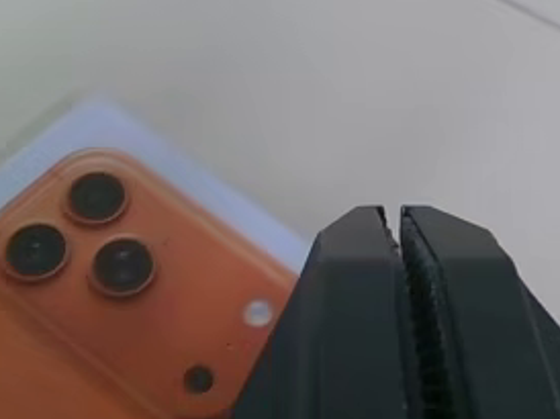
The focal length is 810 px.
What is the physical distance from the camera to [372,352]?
6.7 cm

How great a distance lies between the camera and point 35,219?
198mm

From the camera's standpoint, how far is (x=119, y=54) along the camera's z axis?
24.7 centimetres

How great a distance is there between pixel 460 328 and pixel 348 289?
11 mm

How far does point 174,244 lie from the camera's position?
0.200m

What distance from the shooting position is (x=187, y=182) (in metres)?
0.224

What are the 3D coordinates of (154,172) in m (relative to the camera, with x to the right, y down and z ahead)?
(-0.034, -0.010, 0.219)

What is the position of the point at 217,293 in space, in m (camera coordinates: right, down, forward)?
(-0.015, 0.020, 0.194)

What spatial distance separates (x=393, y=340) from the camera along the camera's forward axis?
0.068m

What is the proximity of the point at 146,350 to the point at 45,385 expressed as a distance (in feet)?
0.074

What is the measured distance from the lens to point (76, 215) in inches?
7.81

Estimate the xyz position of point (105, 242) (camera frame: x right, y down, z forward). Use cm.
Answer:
(-4.2, 0.8, 19.8)

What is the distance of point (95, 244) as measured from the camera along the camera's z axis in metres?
0.198

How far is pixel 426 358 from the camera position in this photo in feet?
0.234
